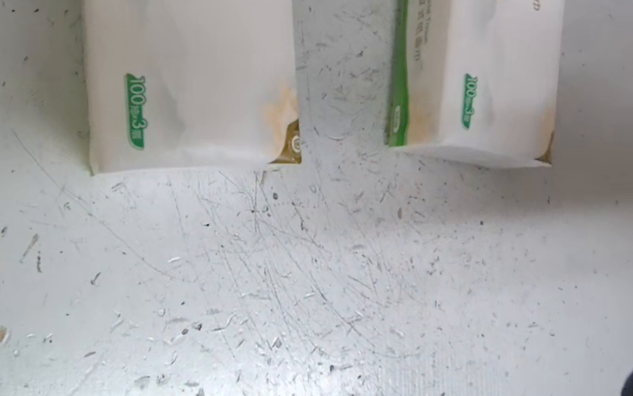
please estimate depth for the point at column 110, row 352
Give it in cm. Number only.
24

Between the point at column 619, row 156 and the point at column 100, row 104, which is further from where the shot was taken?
point at column 619, row 156

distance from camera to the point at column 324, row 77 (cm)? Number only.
30

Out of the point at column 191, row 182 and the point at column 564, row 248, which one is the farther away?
point at column 564, row 248

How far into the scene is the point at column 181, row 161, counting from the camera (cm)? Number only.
21

